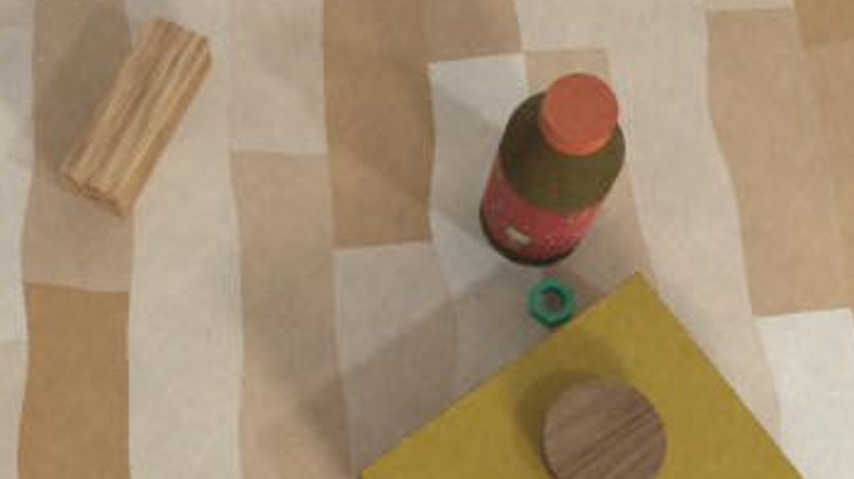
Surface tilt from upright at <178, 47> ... 90°
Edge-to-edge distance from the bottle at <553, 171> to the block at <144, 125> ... 14.7 cm
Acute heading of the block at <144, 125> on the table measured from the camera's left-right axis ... 66°
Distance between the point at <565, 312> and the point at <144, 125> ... 21.2 cm
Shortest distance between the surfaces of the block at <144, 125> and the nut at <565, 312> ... 18.6 cm
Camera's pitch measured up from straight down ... 18°
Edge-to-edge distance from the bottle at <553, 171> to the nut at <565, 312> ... 0.8 cm
